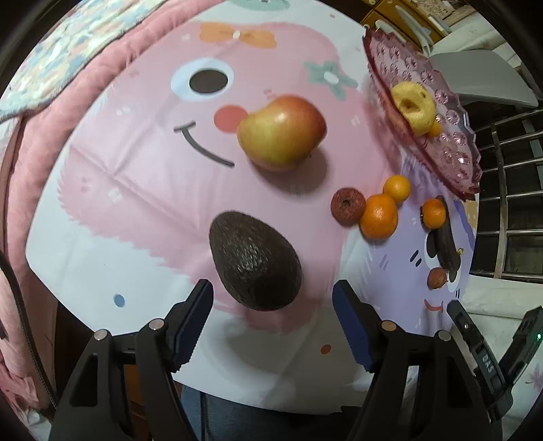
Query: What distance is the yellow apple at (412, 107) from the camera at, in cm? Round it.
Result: Its depth is about 18 centimeters.
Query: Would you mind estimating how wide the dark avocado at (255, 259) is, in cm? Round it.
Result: Best guess: 5 centimeters.
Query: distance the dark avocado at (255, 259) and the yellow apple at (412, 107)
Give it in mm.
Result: I'd say 252 millimeters.
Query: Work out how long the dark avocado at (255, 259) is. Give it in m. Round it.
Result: Estimated 0.08 meters.
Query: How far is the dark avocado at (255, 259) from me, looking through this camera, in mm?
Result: Somewhere near 131 millimeters.
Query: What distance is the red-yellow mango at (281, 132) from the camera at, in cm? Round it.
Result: It's about 13 centimeters away.
